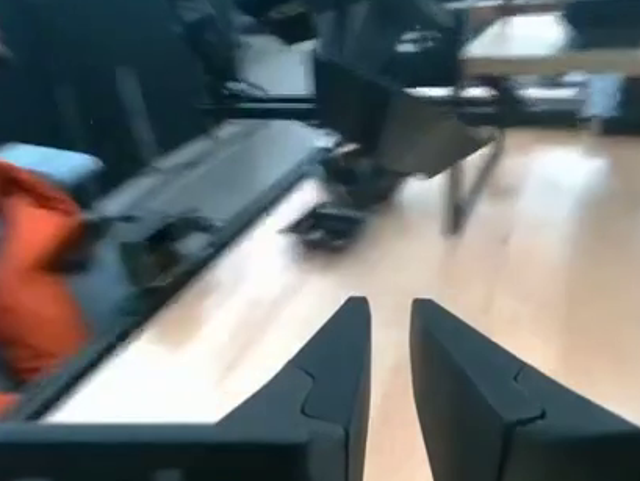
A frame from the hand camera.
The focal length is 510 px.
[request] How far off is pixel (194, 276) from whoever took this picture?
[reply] 46.0 centimetres
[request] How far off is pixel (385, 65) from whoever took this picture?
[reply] 33.3 centimetres
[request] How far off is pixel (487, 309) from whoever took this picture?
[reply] 37.1 centimetres
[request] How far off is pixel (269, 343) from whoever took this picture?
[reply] 36.6 centimetres
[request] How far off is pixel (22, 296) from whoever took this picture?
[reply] 64.3 centimetres
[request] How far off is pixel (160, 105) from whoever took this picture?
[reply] 170.7 centimetres
